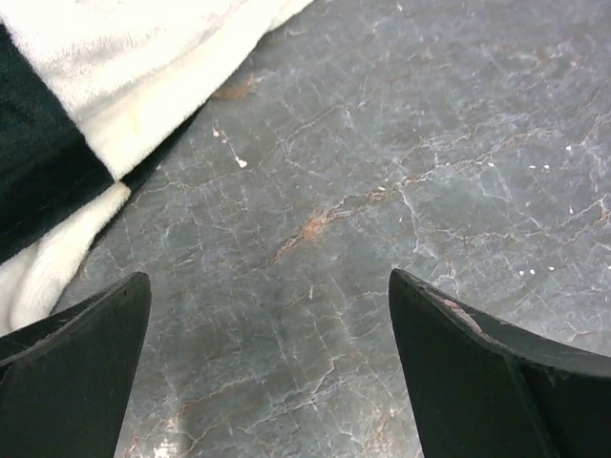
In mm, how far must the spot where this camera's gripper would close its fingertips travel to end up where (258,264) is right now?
74

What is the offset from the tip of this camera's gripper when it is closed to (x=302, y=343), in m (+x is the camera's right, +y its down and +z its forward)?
(0.011, 0.040, 0.064)

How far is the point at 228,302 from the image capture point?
21.1cm

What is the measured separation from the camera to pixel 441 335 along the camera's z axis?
0.349ft

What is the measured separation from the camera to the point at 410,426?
21.0cm

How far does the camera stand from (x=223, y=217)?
0.226 m

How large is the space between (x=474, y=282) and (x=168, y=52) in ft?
0.672

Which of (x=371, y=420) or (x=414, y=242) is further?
(x=414, y=242)

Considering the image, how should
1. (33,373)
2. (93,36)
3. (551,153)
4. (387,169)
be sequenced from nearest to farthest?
(33,373) → (93,36) → (387,169) → (551,153)

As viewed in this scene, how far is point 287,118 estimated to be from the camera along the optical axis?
0.841 feet

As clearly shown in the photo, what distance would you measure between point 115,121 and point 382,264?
0.518 ft

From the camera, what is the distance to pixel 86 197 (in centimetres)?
19.1

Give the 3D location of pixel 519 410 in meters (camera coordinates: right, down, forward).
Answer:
(0.037, 0.032, 0.074)

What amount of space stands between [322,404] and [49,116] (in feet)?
0.590

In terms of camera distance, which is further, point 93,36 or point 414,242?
point 414,242

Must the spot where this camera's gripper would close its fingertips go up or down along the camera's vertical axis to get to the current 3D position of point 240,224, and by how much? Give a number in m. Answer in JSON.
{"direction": "up", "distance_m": 0.021}

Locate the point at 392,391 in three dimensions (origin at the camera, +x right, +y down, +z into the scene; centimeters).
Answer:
(4.4, 8.3, 21.4)

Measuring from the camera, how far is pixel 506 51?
315 mm

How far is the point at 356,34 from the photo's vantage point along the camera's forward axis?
29.1cm

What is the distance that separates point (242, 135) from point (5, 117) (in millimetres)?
125

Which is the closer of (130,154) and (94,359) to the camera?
(94,359)

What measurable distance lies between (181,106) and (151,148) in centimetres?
2.8

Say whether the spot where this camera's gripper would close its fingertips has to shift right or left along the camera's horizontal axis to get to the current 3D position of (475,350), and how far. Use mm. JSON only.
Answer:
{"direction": "right", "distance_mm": 49}

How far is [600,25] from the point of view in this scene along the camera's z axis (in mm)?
346

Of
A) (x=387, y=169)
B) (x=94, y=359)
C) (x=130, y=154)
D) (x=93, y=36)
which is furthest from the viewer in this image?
(x=387, y=169)

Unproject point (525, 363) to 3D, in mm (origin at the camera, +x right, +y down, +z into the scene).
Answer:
(38, 23, 74)

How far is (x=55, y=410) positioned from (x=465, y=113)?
11.20 inches
